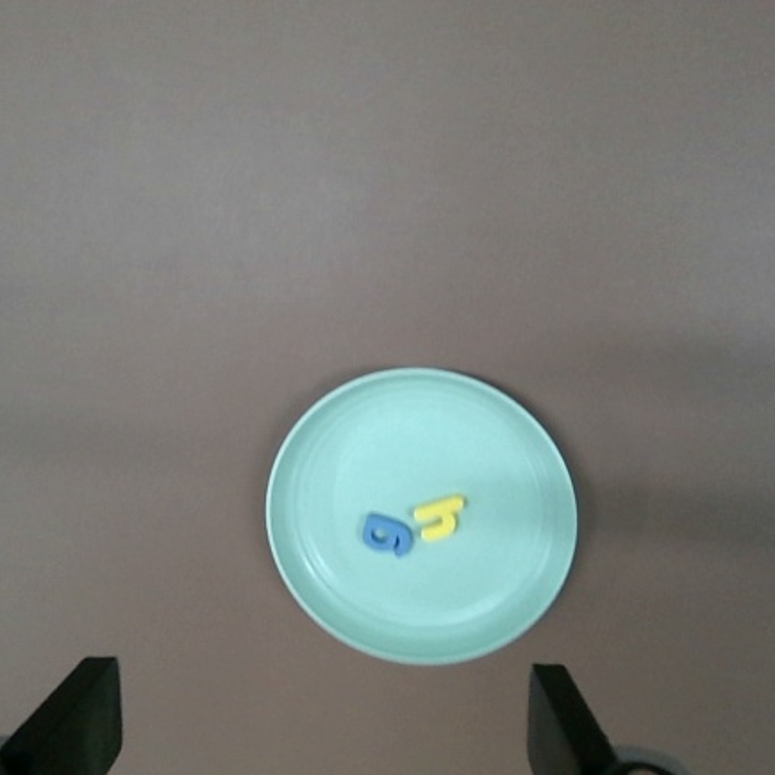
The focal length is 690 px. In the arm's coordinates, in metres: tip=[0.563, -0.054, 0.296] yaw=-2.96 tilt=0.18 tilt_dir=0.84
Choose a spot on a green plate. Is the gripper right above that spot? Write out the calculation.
Green plate: pixel (402, 438)
Where the gripper would land: (418, 442)
Offset right in the picture ≈ -0.011 m
Offset up in the picture ≈ 0.003 m
Picture right, in the arm's axes = (cos(yaw), sin(yaw)) = (cos(-2.96), sin(-2.96)) = (-0.984, -0.181)
Picture up, in the arm's axes = (-sin(yaw), cos(yaw)) = (0.181, -0.984)
Move = offset right * picture right + offset up * picture up = -0.011 * (-0.984, -0.181) + 0.003 * (0.181, -0.984) = (0.011, -0.001) m
Goal = tip + move = (0.563, -0.054) + (0.011, -0.001) = (0.574, -0.055) m
Distance to move = sqrt(0.011^2 + (-0.001)^2) = 0.011 m
Lined up (within 0.02 m)? 0.011 < 0.02, so yes
